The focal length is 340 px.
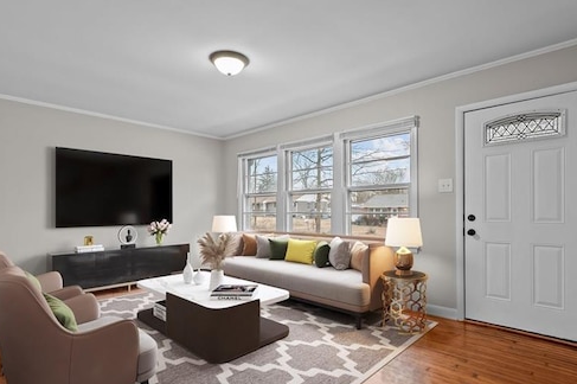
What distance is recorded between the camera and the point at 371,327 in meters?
3.22

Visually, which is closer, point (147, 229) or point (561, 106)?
point (561, 106)

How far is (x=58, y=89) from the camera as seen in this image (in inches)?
155

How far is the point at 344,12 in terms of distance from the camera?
2448mm

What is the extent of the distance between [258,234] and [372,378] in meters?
3.36

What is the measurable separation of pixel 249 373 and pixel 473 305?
7.68 feet

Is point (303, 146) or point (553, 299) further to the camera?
point (303, 146)

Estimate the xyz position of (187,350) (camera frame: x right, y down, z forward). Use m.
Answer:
(-0.81, 1.27, 2.68)

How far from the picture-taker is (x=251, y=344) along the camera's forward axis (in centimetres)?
263

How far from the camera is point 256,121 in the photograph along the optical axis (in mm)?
5366

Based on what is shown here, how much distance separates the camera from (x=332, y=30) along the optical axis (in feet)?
8.80

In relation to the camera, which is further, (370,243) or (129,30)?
(370,243)

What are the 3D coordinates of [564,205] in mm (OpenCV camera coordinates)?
(2321, 120, 2828)

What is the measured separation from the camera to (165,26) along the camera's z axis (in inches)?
103

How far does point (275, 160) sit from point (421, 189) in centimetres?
256

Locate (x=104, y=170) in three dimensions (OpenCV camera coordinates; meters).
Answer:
(-2.59, -0.30, 4.87)

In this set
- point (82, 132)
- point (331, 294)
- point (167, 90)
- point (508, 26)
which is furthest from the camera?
point (82, 132)

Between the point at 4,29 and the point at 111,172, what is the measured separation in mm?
2491

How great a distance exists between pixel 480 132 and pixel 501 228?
947 mm

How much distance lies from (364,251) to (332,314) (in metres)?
0.81

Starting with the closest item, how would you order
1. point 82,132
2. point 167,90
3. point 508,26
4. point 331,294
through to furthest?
point 508,26, point 331,294, point 167,90, point 82,132

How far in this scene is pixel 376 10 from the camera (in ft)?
7.92

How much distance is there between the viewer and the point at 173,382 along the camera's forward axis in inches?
86.3
